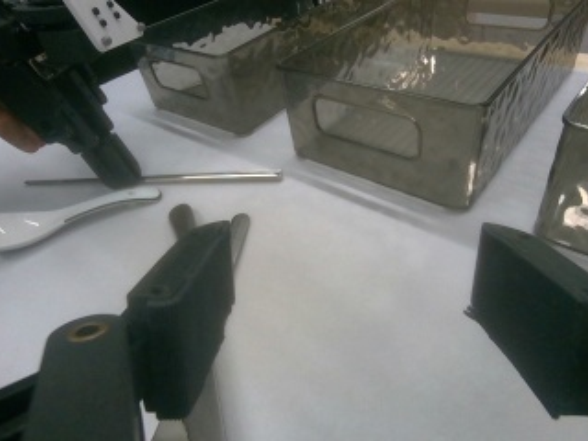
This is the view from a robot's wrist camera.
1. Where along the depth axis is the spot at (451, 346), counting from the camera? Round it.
roughly 0.19 meters
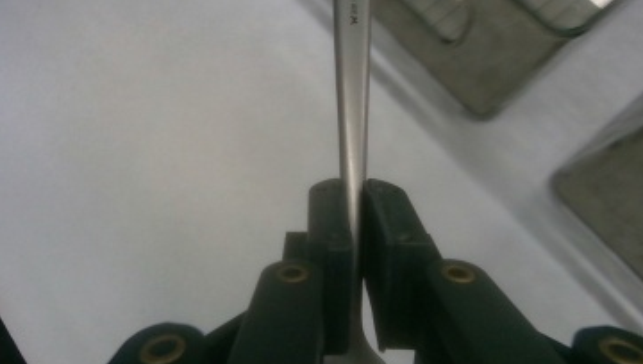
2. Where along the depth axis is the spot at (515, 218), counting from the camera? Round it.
roughly 0.19 meters
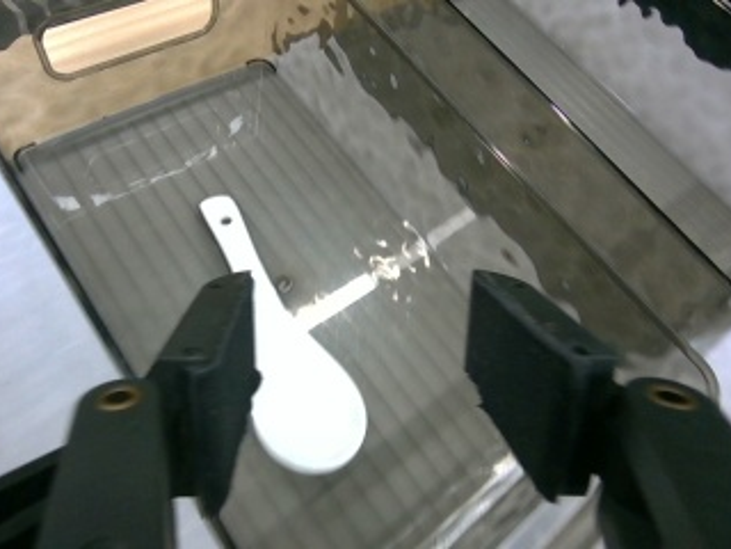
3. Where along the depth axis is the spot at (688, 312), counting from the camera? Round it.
roughly 0.21 meters
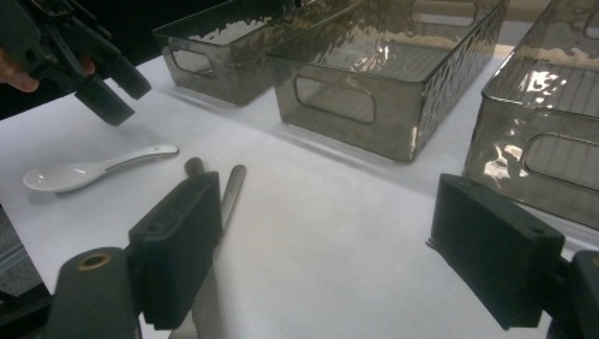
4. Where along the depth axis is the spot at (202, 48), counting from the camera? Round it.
roughly 0.35 meters
